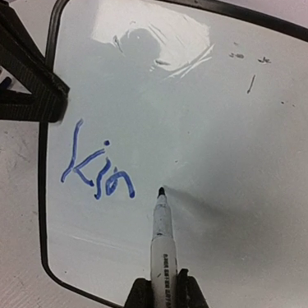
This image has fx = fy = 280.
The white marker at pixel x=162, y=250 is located 0.6 in from the end effector's fingertips.
